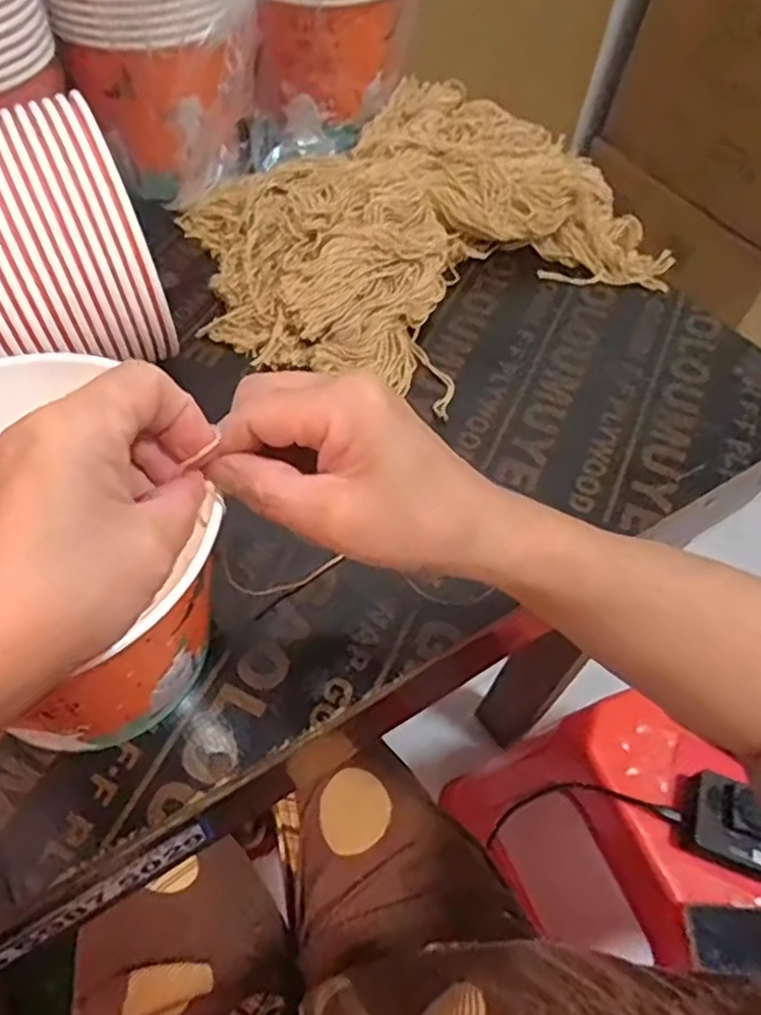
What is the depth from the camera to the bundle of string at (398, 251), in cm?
56.1
